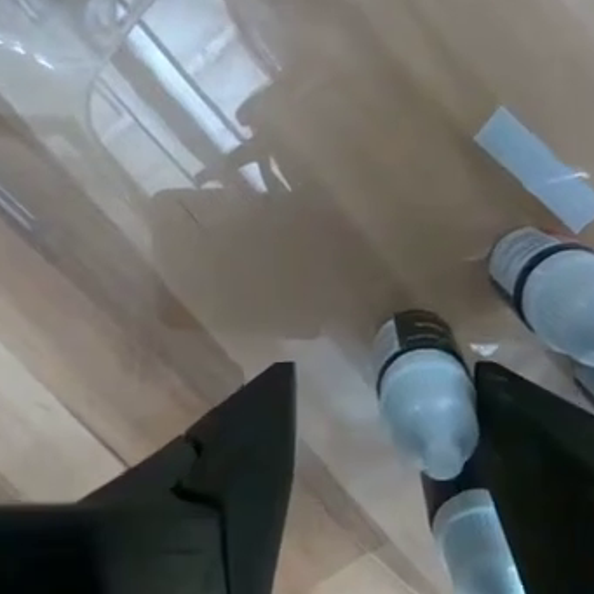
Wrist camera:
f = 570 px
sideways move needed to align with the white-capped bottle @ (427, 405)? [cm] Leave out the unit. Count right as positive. 0.5
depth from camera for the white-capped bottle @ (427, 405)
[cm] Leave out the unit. 9.6
